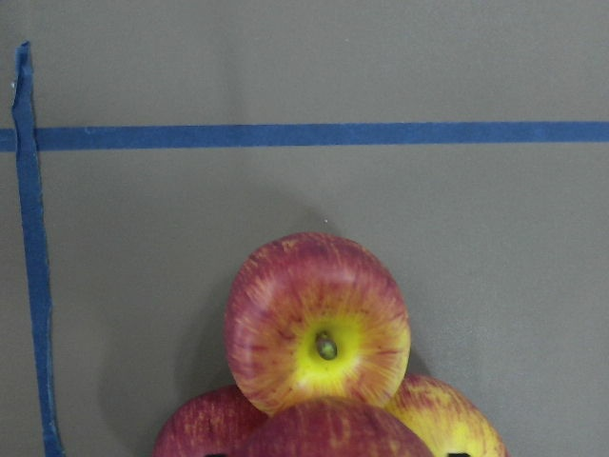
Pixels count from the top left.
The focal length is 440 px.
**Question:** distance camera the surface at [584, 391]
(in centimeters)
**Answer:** 21.8 centimeters

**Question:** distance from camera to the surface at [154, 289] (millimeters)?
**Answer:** 195 millimeters

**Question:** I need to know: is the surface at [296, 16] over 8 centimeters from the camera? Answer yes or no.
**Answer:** yes

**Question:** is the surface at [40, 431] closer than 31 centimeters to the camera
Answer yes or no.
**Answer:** yes

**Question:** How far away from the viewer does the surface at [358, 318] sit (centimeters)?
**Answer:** 14.4 centimeters

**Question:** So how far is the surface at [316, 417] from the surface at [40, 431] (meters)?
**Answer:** 0.149 meters

